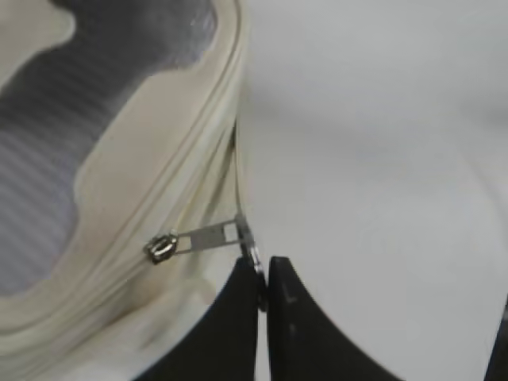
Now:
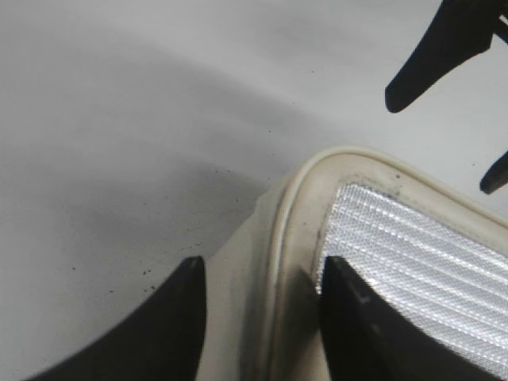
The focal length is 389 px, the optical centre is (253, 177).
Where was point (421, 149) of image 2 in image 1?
[301, 18]
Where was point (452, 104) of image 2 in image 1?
out of view
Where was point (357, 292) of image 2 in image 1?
on the gripper
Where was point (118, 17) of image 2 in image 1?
out of view
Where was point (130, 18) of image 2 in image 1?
out of view
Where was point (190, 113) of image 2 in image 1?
out of view
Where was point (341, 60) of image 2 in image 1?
out of view
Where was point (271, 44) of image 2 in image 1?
out of view
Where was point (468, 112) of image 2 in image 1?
out of view
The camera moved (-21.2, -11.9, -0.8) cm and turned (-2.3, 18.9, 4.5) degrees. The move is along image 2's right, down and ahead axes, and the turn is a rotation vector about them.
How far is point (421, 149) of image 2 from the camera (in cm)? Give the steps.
Match in image 1: (301, 18)
Lens distortion: small
Corrected for the turn = (301, 18) rotated by (2.3, -18.9, -4.5) degrees = (157, -2)
Disparity in x = 157 - 421 = -264 px
Pixels from centre = 157 - 253 = -96 px
Depth = (focal length × move right - pixels from centre × move ahead) / disparity = (389 × (-21.2) - (-96) × (-0.8)) / (-264) = (-8246.8 - 76.8) / (-264) = -8323.6 / (-264) = 31.5 cm
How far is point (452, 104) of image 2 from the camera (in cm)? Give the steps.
Match in image 1: out of view, so can't triangulate
Depth by eye ≈ 34.6 cm
